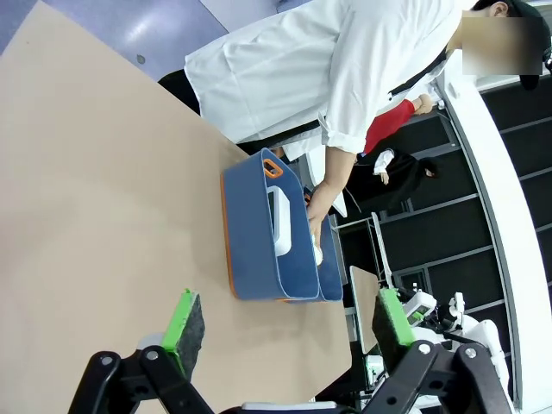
<question>Distance of point column 524, row 316 from the lens?</question>
<answer>3.43 metres</answer>
<question>I want to know how far point column 150, row 267 is from the camera.</question>
<answer>0.37 metres</answer>
<question>Measure point column 150, row 267 to point column 419, row 233, straight line.</question>
<answer>4.97 metres</answer>
<question>Give me the range from the camera to point column 419, row 233.</question>
<answer>4.67 metres</answer>
<question>Depth of point column 527, row 360 from the viewer?</question>
<answer>3.24 metres</answer>
<question>What's the distance from my viewpoint to point column 443, row 211?</question>
<answer>4.53 metres</answer>
<question>Can you measure point column 524, row 316 to point column 527, row 360?</question>
<answer>0.71 metres</answer>
